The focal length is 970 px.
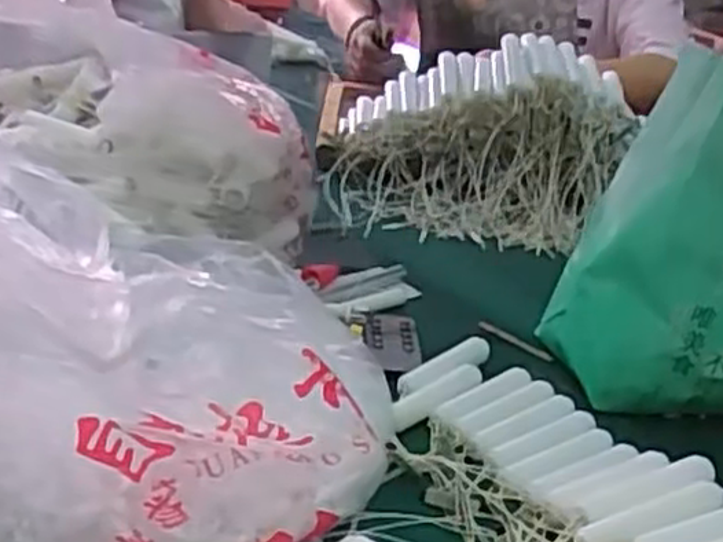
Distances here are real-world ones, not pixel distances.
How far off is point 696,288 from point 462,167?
1.547 ft

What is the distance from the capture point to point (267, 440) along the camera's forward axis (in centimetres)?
51.1

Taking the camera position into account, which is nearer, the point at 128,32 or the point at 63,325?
the point at 63,325

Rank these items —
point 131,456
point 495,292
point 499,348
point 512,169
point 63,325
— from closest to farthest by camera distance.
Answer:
1. point 63,325
2. point 131,456
3. point 499,348
4. point 495,292
5. point 512,169

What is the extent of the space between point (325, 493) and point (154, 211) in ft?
1.10

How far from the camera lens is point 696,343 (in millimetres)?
619

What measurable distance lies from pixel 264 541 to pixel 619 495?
187 millimetres

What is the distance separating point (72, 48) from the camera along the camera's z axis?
91.4cm

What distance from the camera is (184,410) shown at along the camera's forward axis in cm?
49.5

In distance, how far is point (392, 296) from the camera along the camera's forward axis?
2.651ft

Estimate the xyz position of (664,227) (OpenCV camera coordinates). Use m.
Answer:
(0.203, -0.029, 0.634)

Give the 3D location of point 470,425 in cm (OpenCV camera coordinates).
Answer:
(6.9, 9.7, 60.4)

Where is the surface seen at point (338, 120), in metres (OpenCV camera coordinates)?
(-0.027, -0.187, 1.221)

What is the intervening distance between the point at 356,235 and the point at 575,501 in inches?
19.15

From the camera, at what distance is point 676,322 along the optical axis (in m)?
0.62

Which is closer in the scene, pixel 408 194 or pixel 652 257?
pixel 652 257

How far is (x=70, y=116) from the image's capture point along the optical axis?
80.0cm

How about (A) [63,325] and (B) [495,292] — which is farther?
(B) [495,292]

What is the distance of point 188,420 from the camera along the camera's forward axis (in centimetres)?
49.8

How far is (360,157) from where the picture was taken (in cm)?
106.5

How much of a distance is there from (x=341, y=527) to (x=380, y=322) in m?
0.26

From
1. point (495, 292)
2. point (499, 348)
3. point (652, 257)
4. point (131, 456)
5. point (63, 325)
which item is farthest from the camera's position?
point (495, 292)

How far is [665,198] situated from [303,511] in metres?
0.32
